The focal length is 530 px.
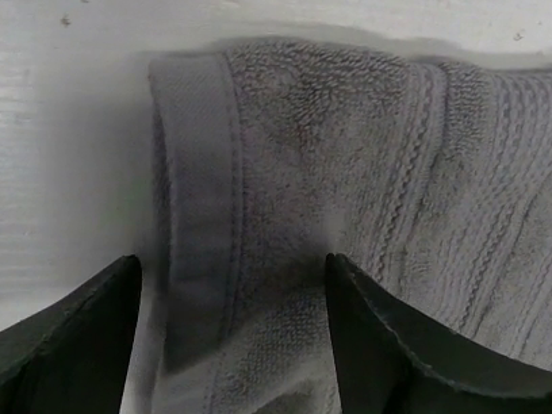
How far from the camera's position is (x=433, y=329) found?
0.094 meters

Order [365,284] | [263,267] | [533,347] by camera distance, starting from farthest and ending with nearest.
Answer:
[533,347], [263,267], [365,284]

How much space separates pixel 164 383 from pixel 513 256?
4.47 inches

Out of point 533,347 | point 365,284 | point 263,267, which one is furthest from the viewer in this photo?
point 533,347

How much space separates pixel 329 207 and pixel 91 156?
0.208ft

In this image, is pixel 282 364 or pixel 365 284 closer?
pixel 365 284

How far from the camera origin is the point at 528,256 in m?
0.171

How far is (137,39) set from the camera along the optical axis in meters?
0.121

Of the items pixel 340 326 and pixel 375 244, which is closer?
pixel 340 326

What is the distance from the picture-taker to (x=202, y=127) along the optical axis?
4.69 inches

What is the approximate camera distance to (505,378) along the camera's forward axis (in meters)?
0.068

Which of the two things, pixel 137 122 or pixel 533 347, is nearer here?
pixel 137 122

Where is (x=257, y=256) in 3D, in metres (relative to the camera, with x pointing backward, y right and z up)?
(-0.138, -0.005, -0.013)

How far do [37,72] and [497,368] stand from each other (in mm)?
111

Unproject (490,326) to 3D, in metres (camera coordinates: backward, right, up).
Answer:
(-0.183, 0.073, -0.040)

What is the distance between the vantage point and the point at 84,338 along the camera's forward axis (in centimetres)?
9.9

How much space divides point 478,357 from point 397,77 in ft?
0.236

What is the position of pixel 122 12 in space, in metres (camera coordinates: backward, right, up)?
(-0.118, -0.035, 0.045)

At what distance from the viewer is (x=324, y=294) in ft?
0.507

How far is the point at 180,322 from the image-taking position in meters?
0.141

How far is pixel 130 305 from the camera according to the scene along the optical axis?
13.5 centimetres

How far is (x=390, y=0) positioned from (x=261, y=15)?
0.033m
